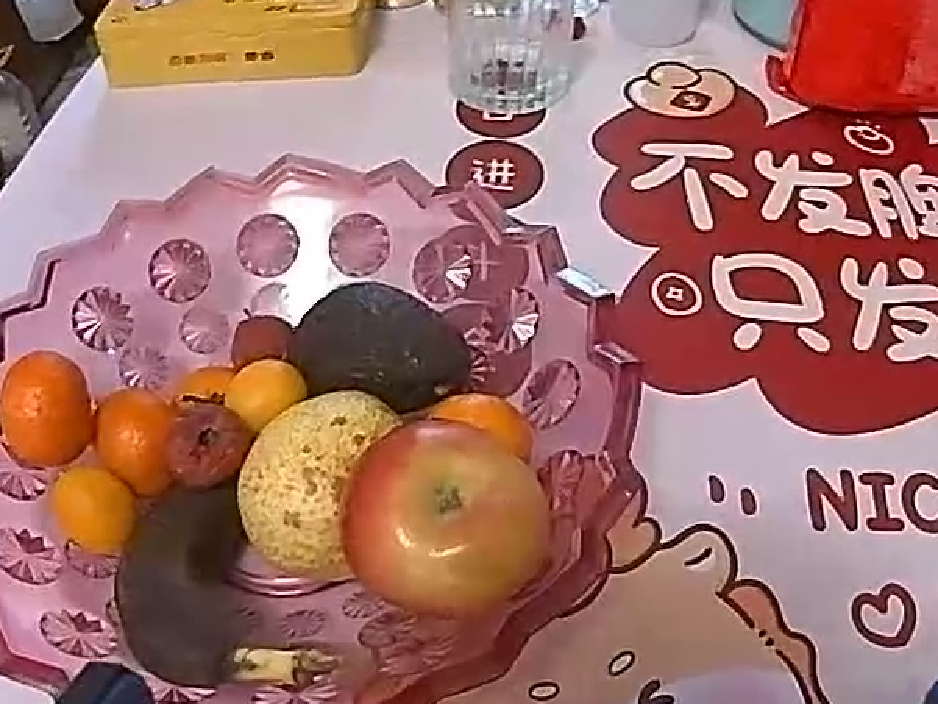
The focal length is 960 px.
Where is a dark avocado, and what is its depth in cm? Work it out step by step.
Position in the image: (378, 339)
Edges: (295, 327), (472, 365)
Span in the image = √((472 − 295)² + (365 − 327)²) = 181 px
Actual span ≈ 7.4 cm
Distance from the camera = focal length × actual span ÷ span in the image = 960 × 7.4 ÷ 181 = 39.2 cm
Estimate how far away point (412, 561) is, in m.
0.288
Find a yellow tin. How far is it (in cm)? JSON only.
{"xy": [234, 22], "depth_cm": 56.3}
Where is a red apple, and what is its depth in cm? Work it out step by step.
Position in the image: (448, 515)
Edges: (345, 497), (550, 544)
Span in the image = √((550 − 345)² + (544 − 497)²) = 210 px
Actual span ≈ 6.6 cm
Distance from the camera = focal length × actual span ÷ span in the image = 960 × 6.6 ÷ 210 = 30.2 cm
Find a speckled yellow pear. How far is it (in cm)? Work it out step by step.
Position in the image: (303, 478)
Edges: (279, 570), (338, 394)
Span in the image = √((338 − 279)² + (570 − 394)²) = 186 px
Actual span ≈ 6.7 cm
Distance from the camera = focal length × actual span ÷ span in the image = 960 × 6.7 ÷ 186 = 34.6 cm
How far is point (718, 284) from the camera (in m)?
0.487
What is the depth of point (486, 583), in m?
0.293
